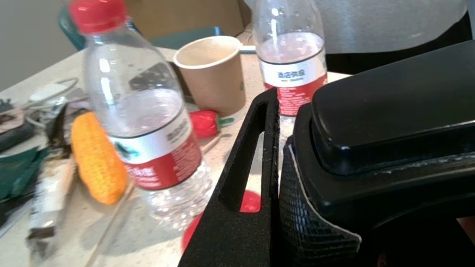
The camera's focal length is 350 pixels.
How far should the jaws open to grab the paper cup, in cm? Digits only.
7.3
